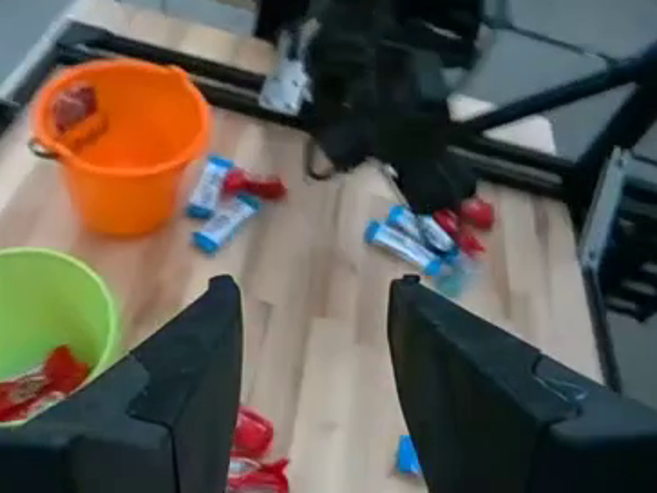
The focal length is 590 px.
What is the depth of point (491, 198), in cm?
78.1
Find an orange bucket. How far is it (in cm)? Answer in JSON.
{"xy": [123, 151], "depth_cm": 68.0}
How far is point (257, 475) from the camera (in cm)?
48.5
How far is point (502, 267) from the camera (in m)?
0.70
